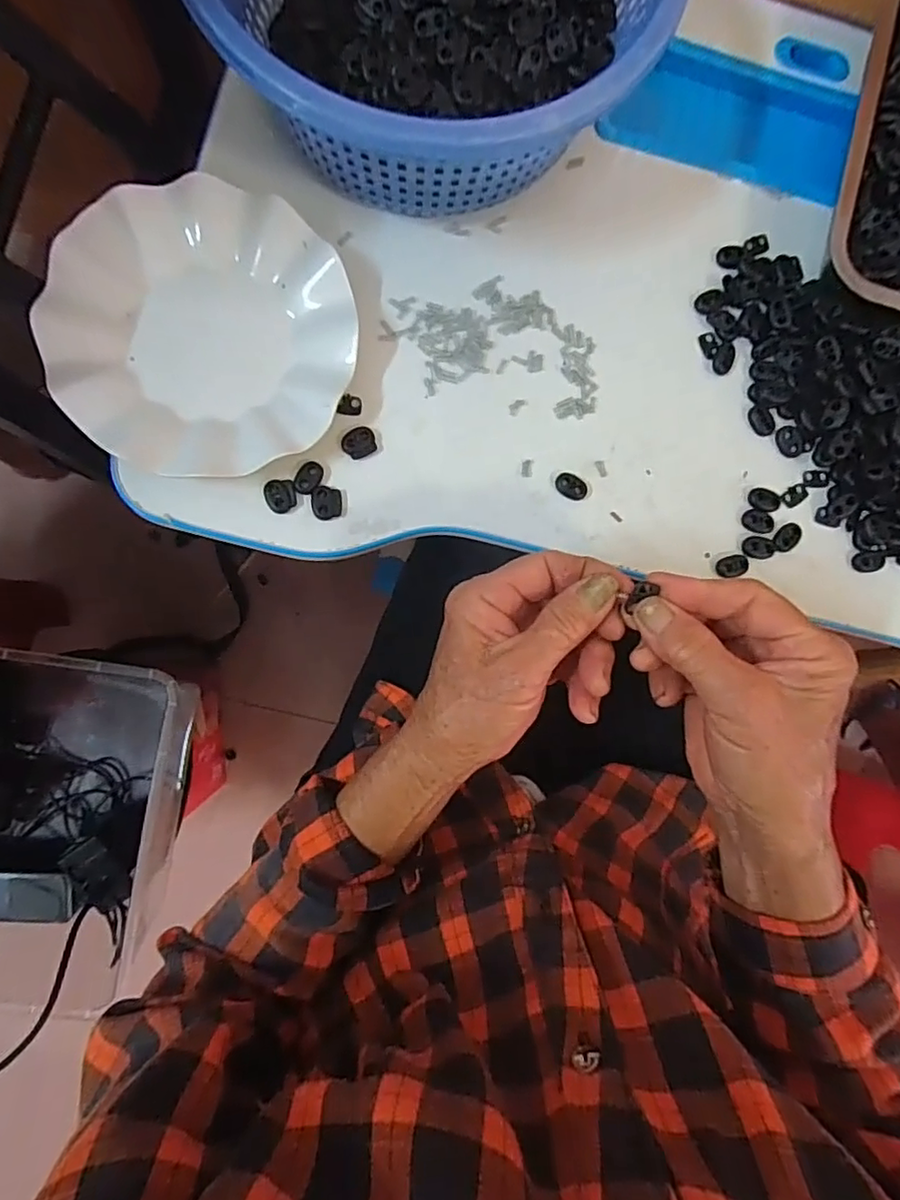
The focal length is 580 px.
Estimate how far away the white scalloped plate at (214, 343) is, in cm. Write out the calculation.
Edge pixels: (29, 320), (359, 322)
Physical size ≈ 20.4 cm
Size in pixels = sqrt((359 - 29)^2 + (322 - 320)^2) = 330 px
Distance = focal length * physical size / size in pixels = 580 * 20.4 / 330 = 35.9 cm
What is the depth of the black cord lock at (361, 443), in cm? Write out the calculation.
Edge pixels: (340, 443), (377, 443)
Physical size ≈ 2.4 cm
Size in pixels = 377 - 340 = 37 px
Distance = focal length * physical size / size in pixels = 580 * 2.4 / 37 = 37.6 cm
